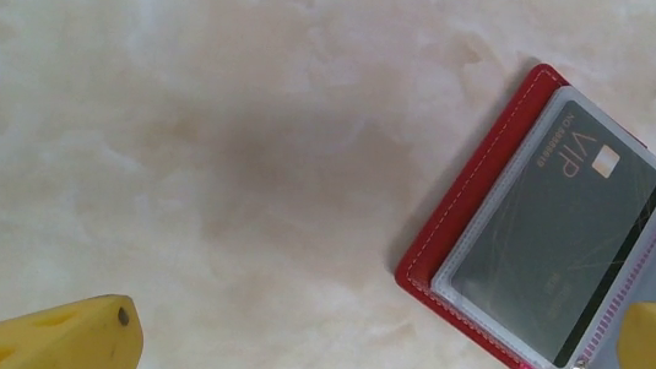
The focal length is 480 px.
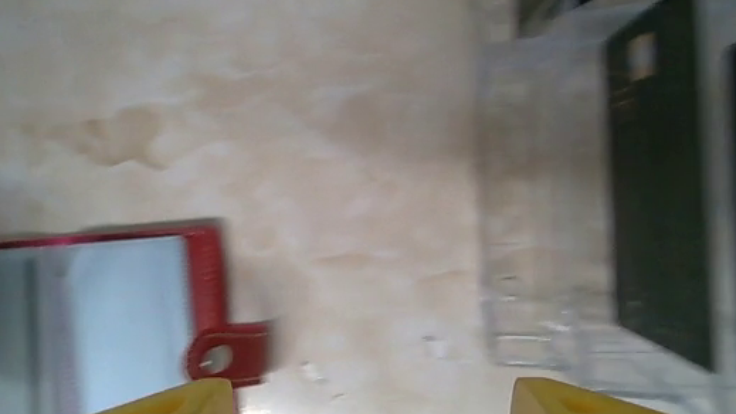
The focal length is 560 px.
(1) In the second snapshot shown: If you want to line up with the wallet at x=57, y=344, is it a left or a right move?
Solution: Left
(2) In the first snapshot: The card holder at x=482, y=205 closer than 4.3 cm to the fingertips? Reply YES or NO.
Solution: NO
